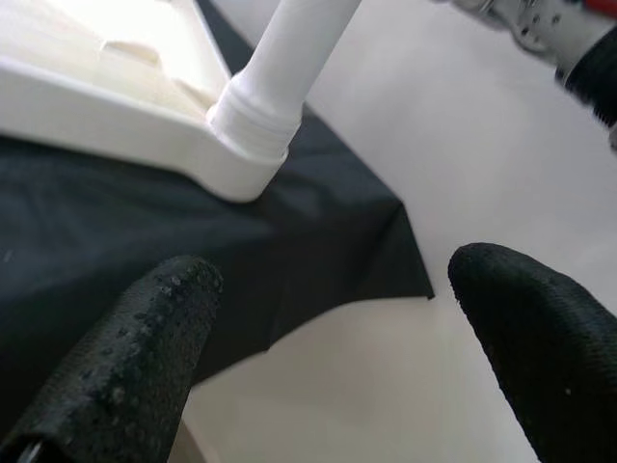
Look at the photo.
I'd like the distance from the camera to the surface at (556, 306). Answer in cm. about 6.9 centimetres
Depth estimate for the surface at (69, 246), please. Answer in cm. about 20.6 centimetres
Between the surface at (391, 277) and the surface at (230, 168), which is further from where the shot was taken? the surface at (391, 277)
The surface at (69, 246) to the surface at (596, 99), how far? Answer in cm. about 30.1 centimetres
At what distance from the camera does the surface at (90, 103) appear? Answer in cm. about 21.2 centimetres
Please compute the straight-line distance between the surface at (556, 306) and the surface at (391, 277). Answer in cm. about 38.9 centimetres
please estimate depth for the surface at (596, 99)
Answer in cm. about 22.3 centimetres
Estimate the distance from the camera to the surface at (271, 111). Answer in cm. about 25.9 centimetres
